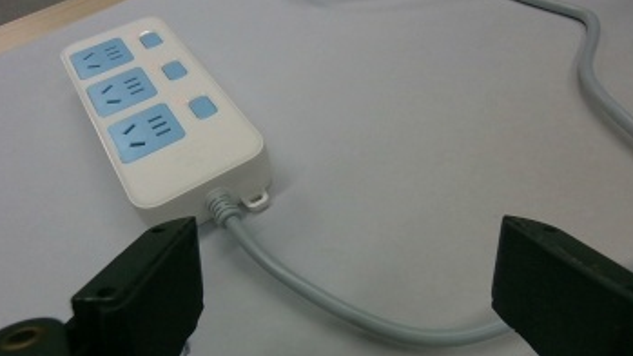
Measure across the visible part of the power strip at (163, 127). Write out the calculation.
Actual size ≈ 6.8 cm
Endpoints: (109, 154), (227, 97)
Size in pixels = √((227 - 109)² + (154 - 97)²) = 131 px
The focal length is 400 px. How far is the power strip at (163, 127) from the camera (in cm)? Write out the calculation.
Distance from the camera = focal length × actual size / size in pixels = 400 × 6.8 / 131 = 20.8 cm
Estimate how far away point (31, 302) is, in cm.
18.6
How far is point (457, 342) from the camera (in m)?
0.16
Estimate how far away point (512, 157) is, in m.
0.23
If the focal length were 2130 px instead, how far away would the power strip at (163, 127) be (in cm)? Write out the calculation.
Distance from the camera = focal length × actual size / size in pixels = 2130 × 6.8 / 131 = 110.6 cm
